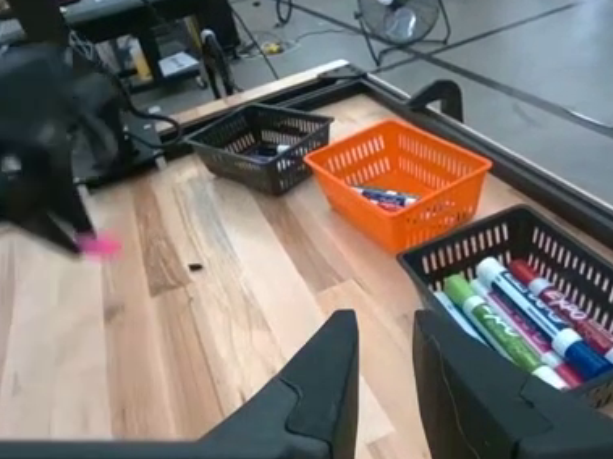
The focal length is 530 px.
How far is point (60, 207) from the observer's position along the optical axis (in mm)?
367

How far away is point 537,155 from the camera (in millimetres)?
2151

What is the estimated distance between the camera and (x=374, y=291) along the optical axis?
426 millimetres

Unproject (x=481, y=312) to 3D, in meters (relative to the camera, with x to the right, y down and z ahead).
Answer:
(0.118, 0.056, 0.348)

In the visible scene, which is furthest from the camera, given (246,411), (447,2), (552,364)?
(447,2)

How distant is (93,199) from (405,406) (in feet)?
1.673

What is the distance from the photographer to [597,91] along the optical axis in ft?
8.225

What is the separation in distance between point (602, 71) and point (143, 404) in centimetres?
297.9

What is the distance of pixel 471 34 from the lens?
3502 mm

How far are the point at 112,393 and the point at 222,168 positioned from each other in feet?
1.010

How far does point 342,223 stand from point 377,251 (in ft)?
0.196

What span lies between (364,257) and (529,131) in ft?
7.039

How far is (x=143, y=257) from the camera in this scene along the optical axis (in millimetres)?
544

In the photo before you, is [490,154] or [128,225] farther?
[128,225]

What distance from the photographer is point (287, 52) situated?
3869 mm

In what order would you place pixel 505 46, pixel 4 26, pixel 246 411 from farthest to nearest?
pixel 505 46, pixel 4 26, pixel 246 411

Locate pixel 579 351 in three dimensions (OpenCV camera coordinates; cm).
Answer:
(16.2, 7.2, 30.0)

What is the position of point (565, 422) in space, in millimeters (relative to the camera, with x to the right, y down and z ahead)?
(30, 23, 60)

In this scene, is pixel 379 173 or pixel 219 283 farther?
pixel 379 173

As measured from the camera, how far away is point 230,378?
384 millimetres

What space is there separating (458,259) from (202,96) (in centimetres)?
310.7

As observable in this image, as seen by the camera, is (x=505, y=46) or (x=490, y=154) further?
(x=505, y=46)

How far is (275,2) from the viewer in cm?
479.1
